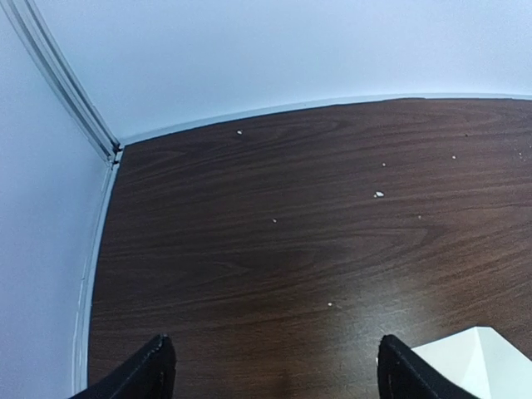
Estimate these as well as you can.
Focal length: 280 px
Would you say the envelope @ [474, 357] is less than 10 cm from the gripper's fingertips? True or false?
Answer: False.
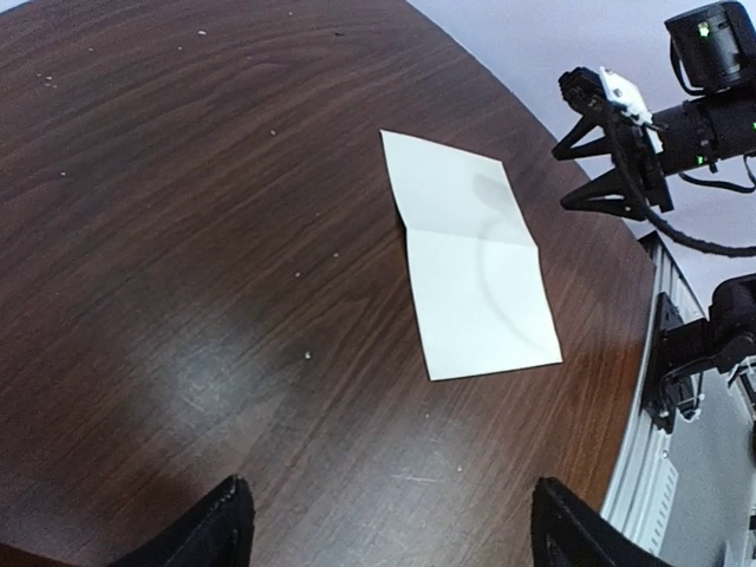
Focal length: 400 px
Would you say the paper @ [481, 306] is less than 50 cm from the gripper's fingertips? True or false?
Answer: True.
